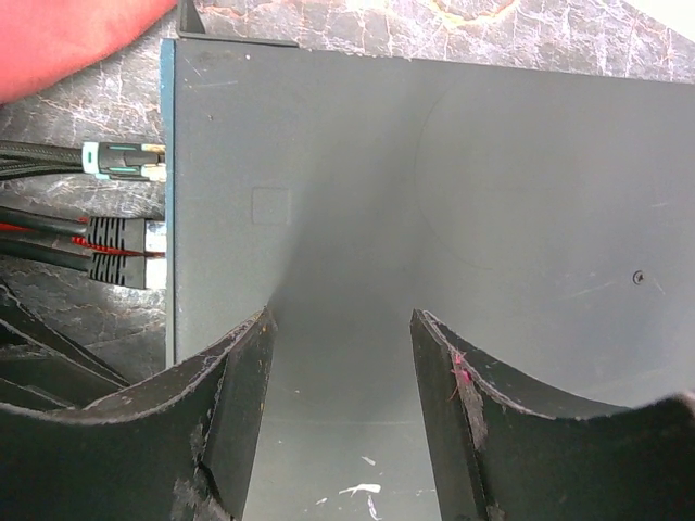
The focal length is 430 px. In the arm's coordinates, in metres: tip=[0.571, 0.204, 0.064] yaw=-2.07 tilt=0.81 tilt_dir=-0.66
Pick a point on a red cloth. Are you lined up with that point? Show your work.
Red cloth: at (51, 38)
Going straight down, the gripper lands at: (335, 315)
Offset right in the picture: about -0.108 m
Offset up in the picture: about 0.108 m
Picture right, in the arm's axes = (cos(yaw), sin(yaw)) = (cos(-2.07), sin(-2.07)) = (-0.479, -0.878)
Picture up, in the arm's axes = (-sin(yaw), cos(yaw)) = (0.878, -0.479)
Move = offset right * picture right + offset up * picture up = -0.108 * (-0.479, -0.878) + 0.108 * (0.878, -0.479) = (0.147, 0.043) m
Goal = tip + move = (0.571, 0.204) + (0.147, 0.043) = (0.718, 0.247) m
Distance to move = sqrt(0.147^2 + 0.043^2) = 0.153 m
Lined up (within 0.02 m)? 0.153 >= 0.02, so no
